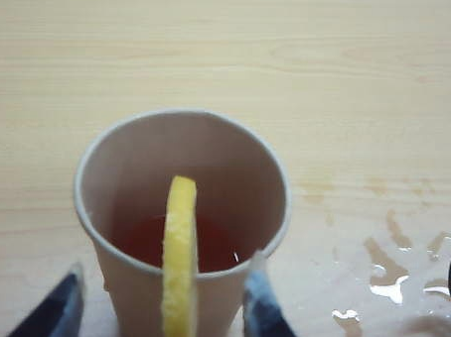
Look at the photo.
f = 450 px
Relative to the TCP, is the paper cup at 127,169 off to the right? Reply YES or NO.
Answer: NO.
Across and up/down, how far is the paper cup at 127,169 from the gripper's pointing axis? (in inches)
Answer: 0.9in to the left, 1.2in down.
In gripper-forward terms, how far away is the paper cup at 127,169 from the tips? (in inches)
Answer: 3.4in.
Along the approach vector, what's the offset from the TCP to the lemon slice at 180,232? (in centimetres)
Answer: 1.6cm.
